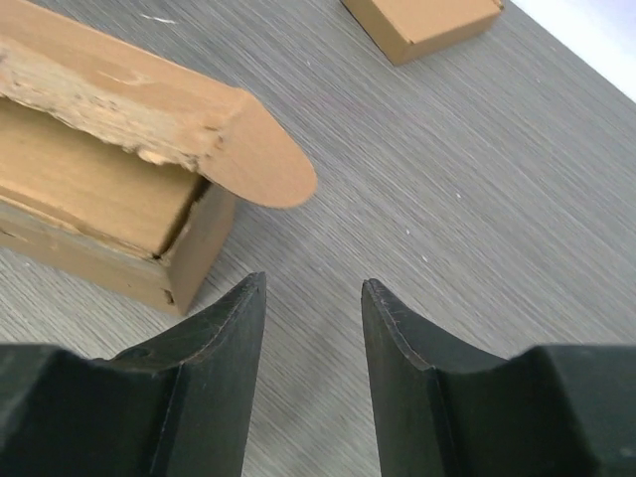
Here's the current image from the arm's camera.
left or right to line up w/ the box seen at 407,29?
Right.

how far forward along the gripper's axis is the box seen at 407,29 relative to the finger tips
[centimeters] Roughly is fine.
25 centimeters.

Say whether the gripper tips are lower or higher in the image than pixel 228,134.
Lower.

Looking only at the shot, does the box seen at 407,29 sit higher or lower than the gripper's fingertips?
Higher.

